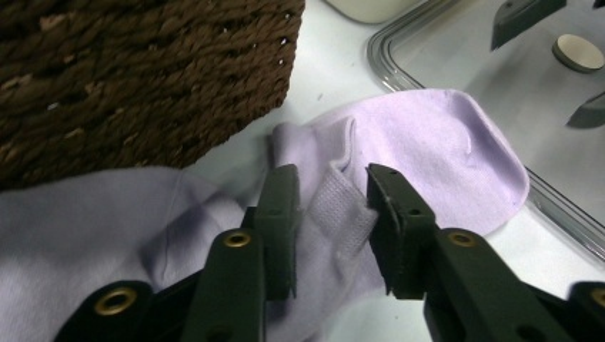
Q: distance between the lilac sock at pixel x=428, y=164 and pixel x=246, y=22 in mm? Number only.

97

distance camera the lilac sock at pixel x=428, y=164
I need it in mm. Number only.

140

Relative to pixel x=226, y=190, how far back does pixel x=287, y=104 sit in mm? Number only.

28

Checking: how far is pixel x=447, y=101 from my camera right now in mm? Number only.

158

